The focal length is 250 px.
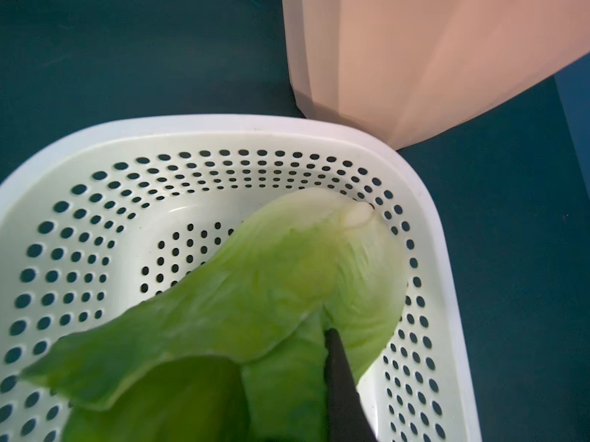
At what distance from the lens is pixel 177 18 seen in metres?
0.239

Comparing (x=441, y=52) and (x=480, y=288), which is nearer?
(x=441, y=52)

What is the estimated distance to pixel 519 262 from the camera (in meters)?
0.250

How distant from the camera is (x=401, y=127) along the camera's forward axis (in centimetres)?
15.6

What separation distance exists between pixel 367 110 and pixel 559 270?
289 millimetres

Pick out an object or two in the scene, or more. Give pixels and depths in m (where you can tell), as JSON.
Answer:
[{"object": "cabbage", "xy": [281, 283]}, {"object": "basket", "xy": [186, 128], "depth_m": 0.141}]

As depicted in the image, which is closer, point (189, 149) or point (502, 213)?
point (189, 149)

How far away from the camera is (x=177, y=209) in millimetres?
204

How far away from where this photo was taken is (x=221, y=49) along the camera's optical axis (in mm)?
240

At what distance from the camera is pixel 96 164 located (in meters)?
0.142

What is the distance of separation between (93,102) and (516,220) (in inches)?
16.80

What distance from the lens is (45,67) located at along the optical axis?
0.714 ft

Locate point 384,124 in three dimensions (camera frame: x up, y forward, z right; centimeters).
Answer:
(6.0, 15.8, 5.9)

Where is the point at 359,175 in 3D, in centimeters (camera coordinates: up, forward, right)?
(3.1, 17.3, 4.6)

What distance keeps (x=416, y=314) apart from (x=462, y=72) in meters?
0.136

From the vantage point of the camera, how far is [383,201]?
0.585 feet

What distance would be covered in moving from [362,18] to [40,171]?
16.8cm

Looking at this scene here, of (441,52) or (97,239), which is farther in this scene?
(97,239)
